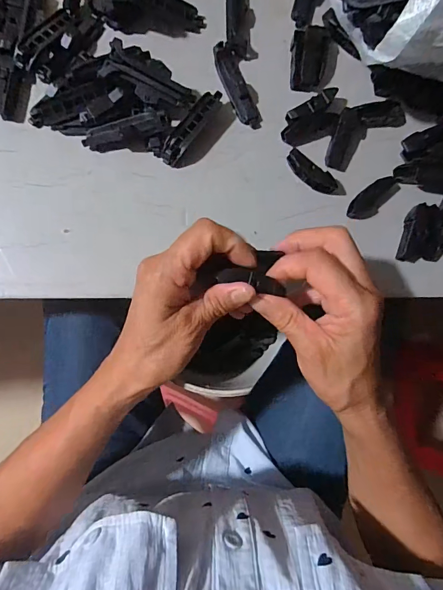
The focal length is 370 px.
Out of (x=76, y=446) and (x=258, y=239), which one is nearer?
(x=76, y=446)

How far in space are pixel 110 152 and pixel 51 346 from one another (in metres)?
0.222

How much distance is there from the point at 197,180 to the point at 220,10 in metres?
0.166

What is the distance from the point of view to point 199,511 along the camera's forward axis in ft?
0.927

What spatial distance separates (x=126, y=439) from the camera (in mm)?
434

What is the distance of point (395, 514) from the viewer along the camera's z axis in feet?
0.976

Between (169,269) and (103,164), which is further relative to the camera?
(103,164)

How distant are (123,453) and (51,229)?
26.4 cm

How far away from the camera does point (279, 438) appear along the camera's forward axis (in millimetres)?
434

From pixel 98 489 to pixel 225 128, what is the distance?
1.253 feet

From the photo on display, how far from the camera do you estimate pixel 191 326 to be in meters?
0.239

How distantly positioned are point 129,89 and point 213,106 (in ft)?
0.234

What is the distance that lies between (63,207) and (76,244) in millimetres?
32

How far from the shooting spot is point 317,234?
0.260 m

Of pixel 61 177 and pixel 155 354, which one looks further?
pixel 61 177

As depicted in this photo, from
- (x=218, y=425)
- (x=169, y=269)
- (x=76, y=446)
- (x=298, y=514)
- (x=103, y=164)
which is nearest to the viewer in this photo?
(x=169, y=269)

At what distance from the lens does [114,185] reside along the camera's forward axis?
0.326 meters

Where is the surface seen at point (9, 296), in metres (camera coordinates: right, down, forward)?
(-0.176, 0.001, 0.311)

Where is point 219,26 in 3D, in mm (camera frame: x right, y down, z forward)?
(-2, -251, 350)

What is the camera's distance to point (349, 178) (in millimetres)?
351

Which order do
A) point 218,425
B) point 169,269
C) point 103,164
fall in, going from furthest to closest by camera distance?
1. point 218,425
2. point 103,164
3. point 169,269

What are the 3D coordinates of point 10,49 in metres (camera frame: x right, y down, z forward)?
(-0.176, -0.205, 0.312)

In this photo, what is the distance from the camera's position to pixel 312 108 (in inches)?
13.21
